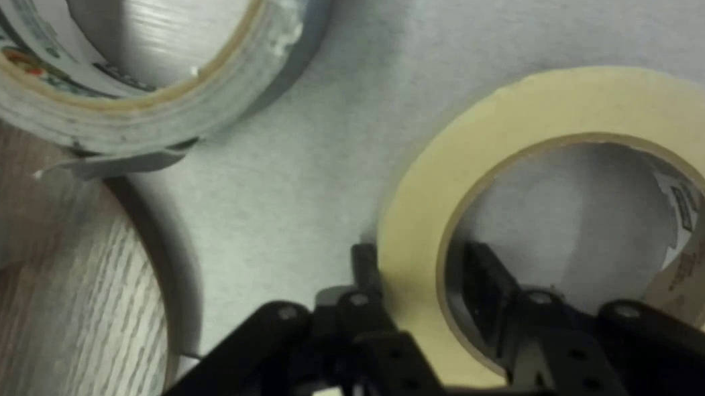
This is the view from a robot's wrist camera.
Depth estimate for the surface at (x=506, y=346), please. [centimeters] 13.2
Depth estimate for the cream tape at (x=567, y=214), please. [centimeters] 16.7
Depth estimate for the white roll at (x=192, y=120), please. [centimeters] 11.3
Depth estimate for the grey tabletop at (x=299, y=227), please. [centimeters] 17.1
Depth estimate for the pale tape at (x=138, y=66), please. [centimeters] 15.9
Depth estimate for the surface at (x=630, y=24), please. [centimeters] 15.1
